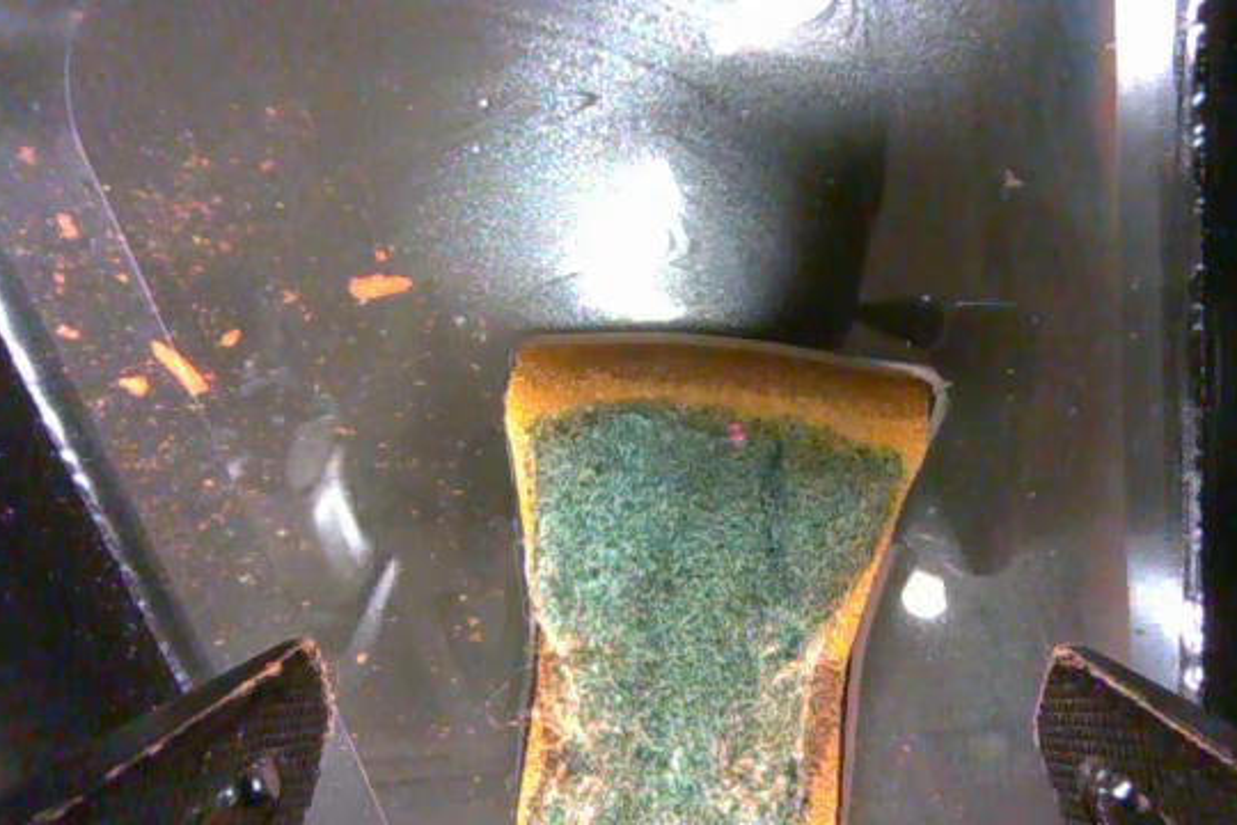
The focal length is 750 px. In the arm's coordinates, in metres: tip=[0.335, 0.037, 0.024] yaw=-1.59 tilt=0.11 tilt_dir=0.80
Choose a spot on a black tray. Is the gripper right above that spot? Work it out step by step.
Black tray: at (525, 207)
Spot straight below the gripper: (684, 643)
Offset right in the image ≈ -0.024 m
Offset up in the image ≈ 0.057 m
Image right, in the arm's axes = (cos(yaw), sin(yaw)) = (cos(-1.59), sin(-1.59)) = (-0.019, -1.000)
Image up, in the arm's axes = (-sin(yaw), cos(yaw)) = (1.000, -0.019)
Move = offset right · image right + offset up · image up = -0.024 · (-0.019, -1.000) + 0.057 · (1.000, -0.019) = (0.057, 0.023) m
New position = tip + move = (0.335, 0.037) + (0.057, 0.023) = (0.392, 0.060) m
Distance to move = √(0.057² + 0.023²) = 0.061 m
Lined up (within 0.02 m)? 0.061 ≥ 0.02, so no
